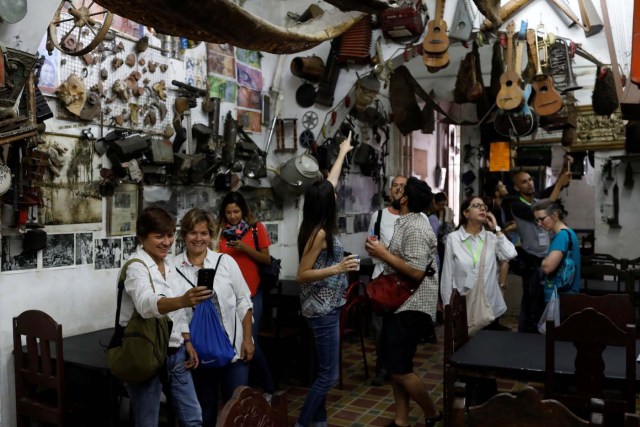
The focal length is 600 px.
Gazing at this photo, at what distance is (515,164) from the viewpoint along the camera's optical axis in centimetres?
1049

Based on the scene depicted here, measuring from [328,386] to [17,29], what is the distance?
257cm

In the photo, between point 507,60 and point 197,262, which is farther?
point 507,60

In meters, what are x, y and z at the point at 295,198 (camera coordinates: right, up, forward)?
(-0.26, 0.16, 6.45)

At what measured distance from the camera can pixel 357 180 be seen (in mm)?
8086

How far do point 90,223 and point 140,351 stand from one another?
5.88 feet

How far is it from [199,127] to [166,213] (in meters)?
2.22

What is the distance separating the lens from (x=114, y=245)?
4441 mm

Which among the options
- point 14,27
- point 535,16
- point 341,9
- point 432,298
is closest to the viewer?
point 341,9

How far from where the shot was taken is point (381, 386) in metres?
5.22

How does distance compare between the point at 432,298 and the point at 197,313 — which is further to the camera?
the point at 432,298

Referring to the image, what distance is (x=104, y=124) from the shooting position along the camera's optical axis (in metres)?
4.33

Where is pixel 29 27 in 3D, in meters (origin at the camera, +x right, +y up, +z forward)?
(-1.47, 0.94, 3.03)

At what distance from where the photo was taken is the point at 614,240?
803cm

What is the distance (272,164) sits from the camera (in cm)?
629

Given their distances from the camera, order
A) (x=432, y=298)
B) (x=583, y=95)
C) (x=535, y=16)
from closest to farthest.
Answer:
(x=432, y=298), (x=535, y=16), (x=583, y=95)

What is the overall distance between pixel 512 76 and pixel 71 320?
429cm

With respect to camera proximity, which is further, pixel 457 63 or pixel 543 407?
pixel 457 63

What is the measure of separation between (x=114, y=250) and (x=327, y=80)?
305 centimetres

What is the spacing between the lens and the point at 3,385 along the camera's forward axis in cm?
375

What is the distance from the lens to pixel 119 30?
14.6 feet

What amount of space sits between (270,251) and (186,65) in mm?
2134

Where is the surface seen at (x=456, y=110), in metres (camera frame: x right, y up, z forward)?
(2.15, 1.63, 9.46)
